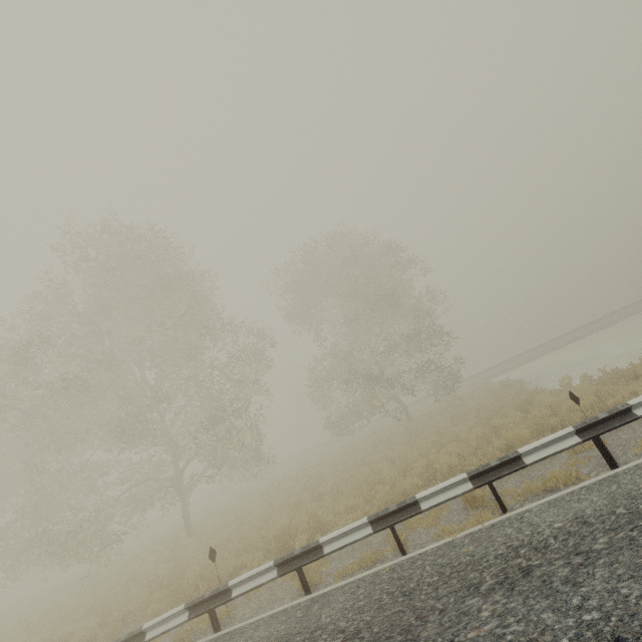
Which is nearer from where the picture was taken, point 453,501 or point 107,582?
point 453,501

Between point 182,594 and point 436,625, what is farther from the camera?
point 182,594

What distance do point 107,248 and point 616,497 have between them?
22.4m

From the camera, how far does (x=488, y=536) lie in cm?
507

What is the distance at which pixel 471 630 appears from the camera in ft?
11.0

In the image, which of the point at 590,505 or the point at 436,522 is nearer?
the point at 590,505

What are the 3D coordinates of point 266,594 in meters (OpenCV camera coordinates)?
(-1.21, 6.04, 7.09)

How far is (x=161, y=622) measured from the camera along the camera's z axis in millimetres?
6328

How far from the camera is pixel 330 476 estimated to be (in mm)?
16969

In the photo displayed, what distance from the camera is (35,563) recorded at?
18.0 m

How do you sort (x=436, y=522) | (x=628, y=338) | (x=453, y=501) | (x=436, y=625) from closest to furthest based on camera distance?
1. (x=436, y=625)
2. (x=436, y=522)
3. (x=453, y=501)
4. (x=628, y=338)

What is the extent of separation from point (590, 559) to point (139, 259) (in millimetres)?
19019

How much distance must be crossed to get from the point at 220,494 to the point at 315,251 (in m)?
29.8

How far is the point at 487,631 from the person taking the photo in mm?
3258

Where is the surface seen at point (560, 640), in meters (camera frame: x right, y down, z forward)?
(2.10, 2.81, 2.82)

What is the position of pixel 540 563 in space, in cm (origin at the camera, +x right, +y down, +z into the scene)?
(266, 294, 389)

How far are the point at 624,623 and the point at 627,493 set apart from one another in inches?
98.6

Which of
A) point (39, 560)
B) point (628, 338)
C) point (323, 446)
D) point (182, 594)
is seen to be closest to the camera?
point (182, 594)

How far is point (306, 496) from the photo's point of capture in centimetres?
1404

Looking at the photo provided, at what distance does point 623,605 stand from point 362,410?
23897 mm

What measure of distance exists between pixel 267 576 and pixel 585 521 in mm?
5396

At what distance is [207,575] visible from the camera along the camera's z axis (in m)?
8.45
